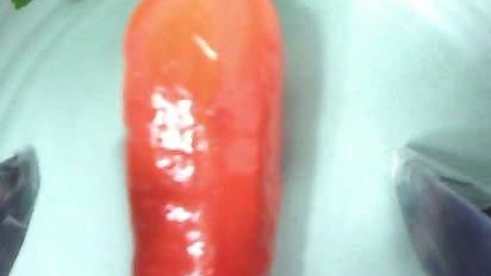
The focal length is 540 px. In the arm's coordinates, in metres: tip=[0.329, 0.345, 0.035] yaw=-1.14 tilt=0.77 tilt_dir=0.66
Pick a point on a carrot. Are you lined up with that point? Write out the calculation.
Carrot: at (203, 133)
Where the gripper would land if it went straight down: (218, 163)
Gap right in the image ≈ 0.001 m
Gap up in the image ≈ 0.002 m
Image right, in the arm's axes = (cos(yaw), sin(yaw)) = (cos(-1.14), sin(-1.14)) = (0.418, -0.909)
Image up, in the arm's axes = (-sin(yaw), cos(yaw)) = (0.909, 0.418)
Move = gap right * image right + gap up * image up = 0.001 * (0.418, -0.909) + 0.002 * (0.909, 0.418) = (0.002, 0.000) m
Goal = tip + move = (0.329, 0.345) + (0.002, 0.000) = (0.331, 0.345) m
Length of the move = sqrt(0.002^2 + 0.000^2) = 0.002 m
Lined up (within 0.02 m)? 0.002 < 0.02, so yes
